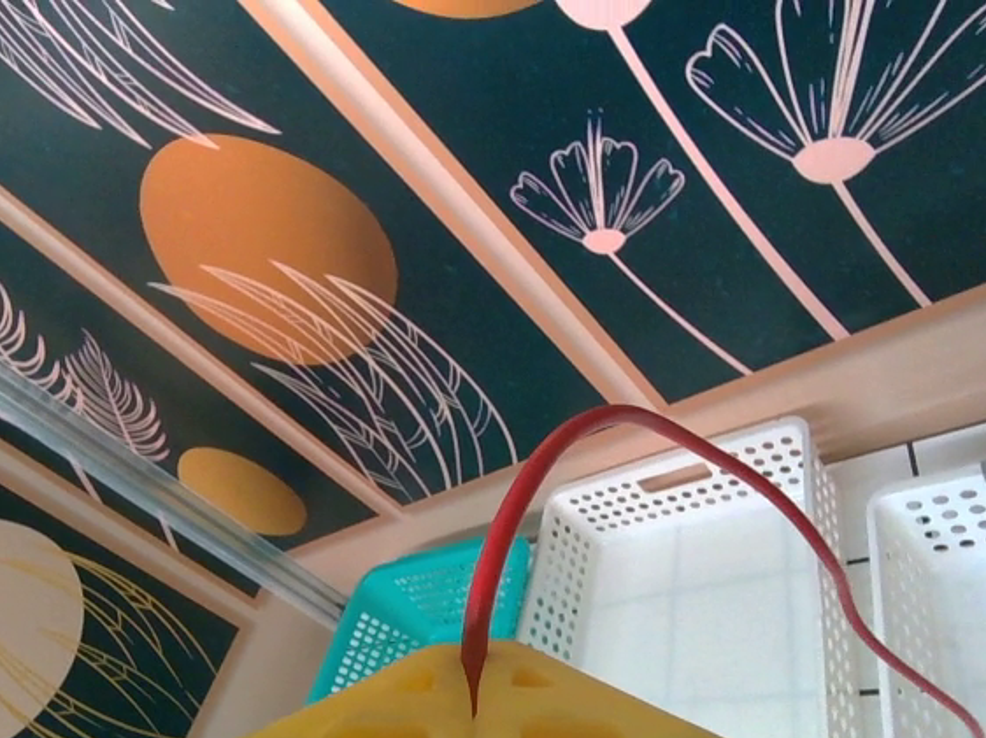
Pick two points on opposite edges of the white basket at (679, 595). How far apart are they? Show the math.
Real size ≈ 31.2 cm
Opposite edges: (545, 505), (859, 709)
Size in pixels = √((859 − 545)² + (709 − 505)²) = 374 px
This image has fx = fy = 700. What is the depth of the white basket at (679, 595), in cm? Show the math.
Distance = focal length × real size / size in pixels = 700 × 31.2 / 374 = 58.4 cm
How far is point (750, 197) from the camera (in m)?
0.447
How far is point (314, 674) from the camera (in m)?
0.990
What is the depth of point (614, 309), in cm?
53.8
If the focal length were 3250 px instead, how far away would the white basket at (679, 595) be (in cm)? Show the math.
Distance = focal length × real size / size in pixels = 3250 × 31.2 / 374 = 271.1 cm
